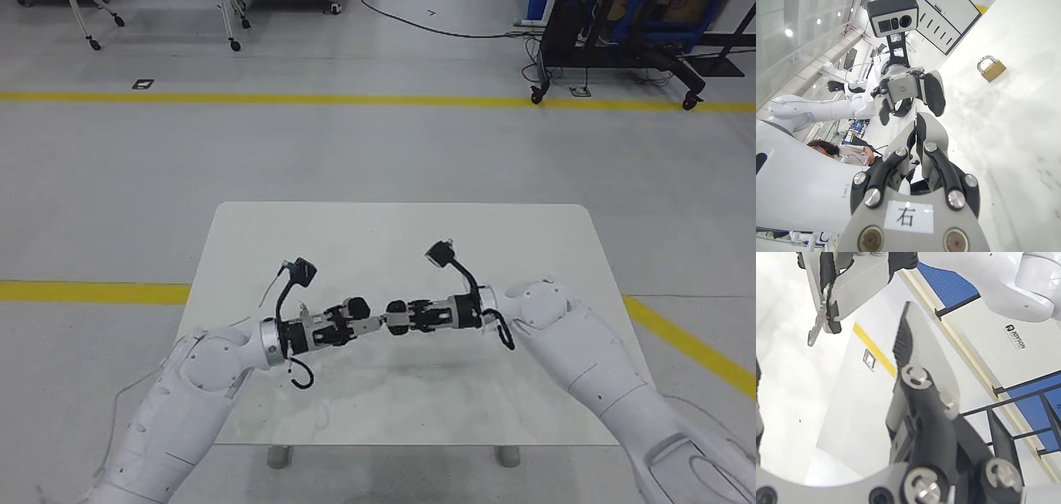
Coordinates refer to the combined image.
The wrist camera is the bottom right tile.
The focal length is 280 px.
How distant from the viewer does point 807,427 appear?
13.77 inches

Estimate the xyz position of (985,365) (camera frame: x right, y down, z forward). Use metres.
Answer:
(0.983, -0.185, 4.102)

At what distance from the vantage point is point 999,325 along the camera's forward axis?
3.667 m

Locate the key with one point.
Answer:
[815, 332]

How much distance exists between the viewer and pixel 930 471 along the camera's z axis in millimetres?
76

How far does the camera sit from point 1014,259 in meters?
0.365

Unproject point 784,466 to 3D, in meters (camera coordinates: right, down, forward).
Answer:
(-0.130, 0.097, 0.301)

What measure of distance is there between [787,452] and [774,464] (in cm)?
2.2

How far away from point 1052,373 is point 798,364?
13.167 feet

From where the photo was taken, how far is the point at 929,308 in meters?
3.636

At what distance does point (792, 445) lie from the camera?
12.58 inches

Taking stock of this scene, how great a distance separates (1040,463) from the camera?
16.325ft

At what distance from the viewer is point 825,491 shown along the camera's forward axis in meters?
0.066
